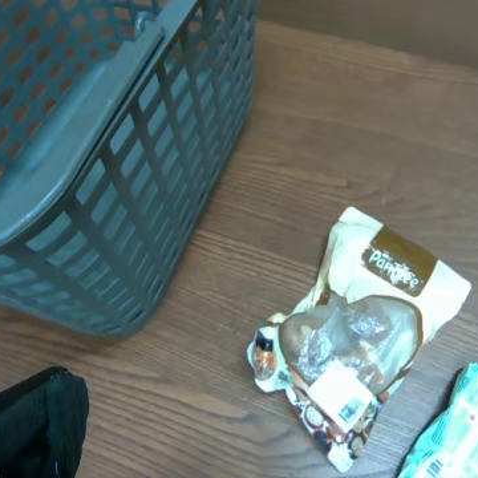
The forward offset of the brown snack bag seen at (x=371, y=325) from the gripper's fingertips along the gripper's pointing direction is 26.0 centimeters.
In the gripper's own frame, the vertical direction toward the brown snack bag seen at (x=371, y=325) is down.
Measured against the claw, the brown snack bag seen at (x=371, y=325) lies right.
